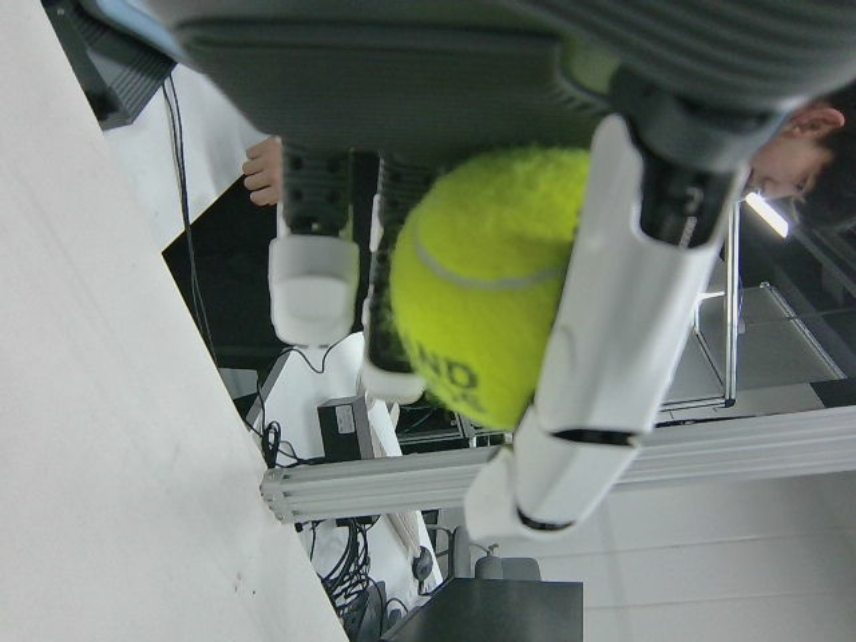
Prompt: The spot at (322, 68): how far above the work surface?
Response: Approximately 33.5 cm.

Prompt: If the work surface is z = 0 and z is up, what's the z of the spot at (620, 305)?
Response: Approximately 36.8 cm.

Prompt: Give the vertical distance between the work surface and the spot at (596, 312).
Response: Approximately 36.5 cm.

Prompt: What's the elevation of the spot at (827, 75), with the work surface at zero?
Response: Approximately 38.8 cm.

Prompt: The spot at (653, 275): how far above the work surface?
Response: Approximately 37.2 cm.

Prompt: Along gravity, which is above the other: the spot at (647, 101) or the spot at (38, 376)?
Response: The spot at (647, 101).

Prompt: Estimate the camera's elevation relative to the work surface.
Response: Approximately 36.0 cm.

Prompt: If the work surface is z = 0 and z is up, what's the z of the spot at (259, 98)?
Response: Approximately 32.3 cm.

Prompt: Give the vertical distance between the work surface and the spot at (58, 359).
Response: Approximately 0.0 cm.

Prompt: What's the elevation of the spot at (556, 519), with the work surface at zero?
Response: Approximately 35.5 cm.

